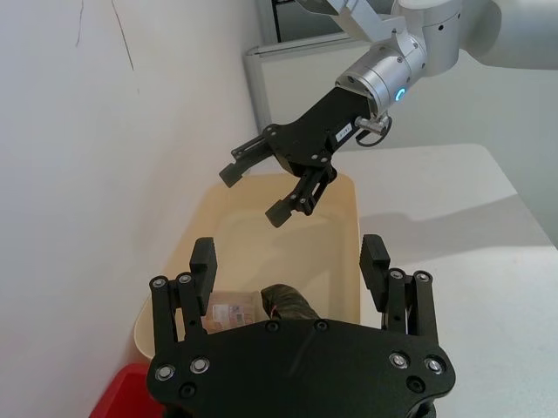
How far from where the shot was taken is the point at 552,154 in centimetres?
91.0

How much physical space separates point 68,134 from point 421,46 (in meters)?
0.340

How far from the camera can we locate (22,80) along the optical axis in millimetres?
272

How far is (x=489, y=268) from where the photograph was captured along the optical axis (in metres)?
0.494

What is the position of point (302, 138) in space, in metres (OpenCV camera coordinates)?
(0.021, -0.065, 0.309)

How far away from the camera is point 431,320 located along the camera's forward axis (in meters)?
0.134

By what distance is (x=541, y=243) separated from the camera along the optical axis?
521 millimetres

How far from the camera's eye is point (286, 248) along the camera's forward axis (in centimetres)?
58.2

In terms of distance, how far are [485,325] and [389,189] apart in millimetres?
341

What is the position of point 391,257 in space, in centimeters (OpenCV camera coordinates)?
(18.0, 7.5, 54.2)

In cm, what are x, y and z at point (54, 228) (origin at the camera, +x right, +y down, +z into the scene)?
(-19.7, 1.6, 29.9)

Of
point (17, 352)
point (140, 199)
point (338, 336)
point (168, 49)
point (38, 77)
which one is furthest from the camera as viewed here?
point (168, 49)

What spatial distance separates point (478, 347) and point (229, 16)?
81.2cm

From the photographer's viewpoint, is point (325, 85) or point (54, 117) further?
point (325, 85)

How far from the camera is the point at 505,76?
2.716ft

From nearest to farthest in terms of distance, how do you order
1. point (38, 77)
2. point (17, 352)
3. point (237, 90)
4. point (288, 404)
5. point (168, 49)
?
point (288, 404) → point (17, 352) → point (38, 77) → point (168, 49) → point (237, 90)

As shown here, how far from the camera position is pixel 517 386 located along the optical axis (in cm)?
35.6

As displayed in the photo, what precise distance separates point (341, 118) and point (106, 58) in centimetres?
26.5

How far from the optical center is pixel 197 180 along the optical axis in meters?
0.596

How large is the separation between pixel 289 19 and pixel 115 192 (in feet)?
3.220

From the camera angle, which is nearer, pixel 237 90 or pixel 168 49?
pixel 168 49

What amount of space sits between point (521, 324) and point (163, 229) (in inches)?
18.71

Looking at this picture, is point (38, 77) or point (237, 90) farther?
point (237, 90)
